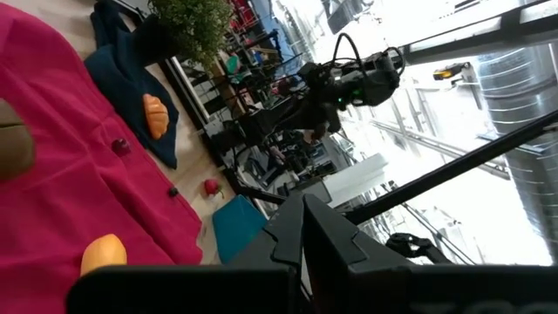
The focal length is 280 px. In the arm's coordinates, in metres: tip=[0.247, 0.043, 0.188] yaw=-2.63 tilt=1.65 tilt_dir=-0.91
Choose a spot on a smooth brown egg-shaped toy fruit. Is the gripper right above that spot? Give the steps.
Smooth brown egg-shaped toy fruit: at (105, 251)
Going straight down, the gripper lands: below the picture
Gap right in the picture ≈ -0.002 m
Gap up in the picture ≈ 0.119 m
Picture right, in the arm's axes = (cos(yaw), sin(yaw)) = (cos(-2.63), sin(-2.63)) = (-0.872, -0.490)
Picture up, in the arm's axes = (-sin(yaw), cos(yaw)) = (0.490, -0.872)
Move = gap right * picture right + gap up * picture up = -0.002 * (-0.872, -0.490) + 0.119 * (0.490, -0.872) = (0.060, -0.103) m
Target = tip + move = (0.247, 0.043) + (0.060, -0.103) = (0.307, -0.060) m
Length of the move = sqrt(0.060^2 + (-0.103)^2) = 0.119 m
Lined up (within 0.02 m)? 0.119 >= 0.02, so no
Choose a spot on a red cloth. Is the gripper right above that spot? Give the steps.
Red cloth: at (90, 194)
Going straight down, the gripper lands: below the picture
Gap right in the picture ≈ -0.053 m
Gap up in the picture ≈ 0.165 m
Picture right, in the arm's axes = (cos(yaw), sin(yaw)) = (cos(-2.63), sin(-2.63)) = (-0.872, -0.490)
Picture up, in the arm's axes = (-sin(yaw), cos(yaw)) = (0.490, -0.872)
Move = gap right * picture right + gap up * picture up = -0.053 * (-0.872, -0.490) + 0.165 * (0.490, -0.872) = (0.127, -0.118) m
Target = tip + move = (0.247, 0.043) + (0.127, -0.118) = (0.374, -0.075) m
Length of the move = sqrt(0.127^2 + (-0.118)^2) = 0.173 m
Lined up (within 0.02 m)? 0.173 >= 0.02, so no
